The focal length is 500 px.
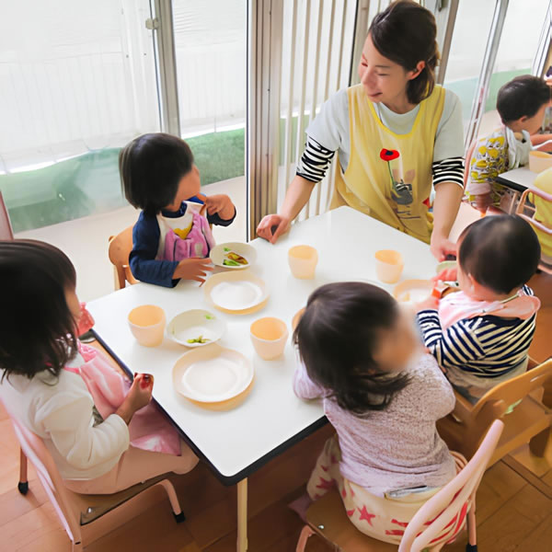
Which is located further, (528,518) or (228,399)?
(528,518)

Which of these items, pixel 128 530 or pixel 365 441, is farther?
pixel 128 530

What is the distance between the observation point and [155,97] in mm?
2180

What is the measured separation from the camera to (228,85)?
7.70ft

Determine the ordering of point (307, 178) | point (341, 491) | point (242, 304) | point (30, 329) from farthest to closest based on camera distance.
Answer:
1. point (307, 178)
2. point (242, 304)
3. point (341, 491)
4. point (30, 329)

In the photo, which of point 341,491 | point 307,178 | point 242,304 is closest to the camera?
point 341,491

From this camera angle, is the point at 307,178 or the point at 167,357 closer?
the point at 167,357

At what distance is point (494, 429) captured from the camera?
88 cm

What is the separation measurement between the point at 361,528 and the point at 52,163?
1.79 metres

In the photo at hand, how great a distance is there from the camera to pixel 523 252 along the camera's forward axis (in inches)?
44.1

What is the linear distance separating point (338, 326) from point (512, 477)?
117cm

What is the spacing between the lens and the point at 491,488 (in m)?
1.62

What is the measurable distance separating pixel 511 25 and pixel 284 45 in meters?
2.23

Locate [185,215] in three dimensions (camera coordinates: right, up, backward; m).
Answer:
(-0.28, 0.19, -1.56)

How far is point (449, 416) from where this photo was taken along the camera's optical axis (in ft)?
4.11

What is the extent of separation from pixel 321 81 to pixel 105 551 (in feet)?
7.00

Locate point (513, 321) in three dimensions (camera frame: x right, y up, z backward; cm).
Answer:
(57, -11, -119)

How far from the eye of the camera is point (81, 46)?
1883 millimetres

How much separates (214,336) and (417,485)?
22.1 inches

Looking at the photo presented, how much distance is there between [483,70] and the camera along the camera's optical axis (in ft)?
11.5

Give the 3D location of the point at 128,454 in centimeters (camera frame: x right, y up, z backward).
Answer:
(-35, -42, -118)

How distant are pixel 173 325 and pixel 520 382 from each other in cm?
81

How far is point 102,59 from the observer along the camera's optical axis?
1.96m
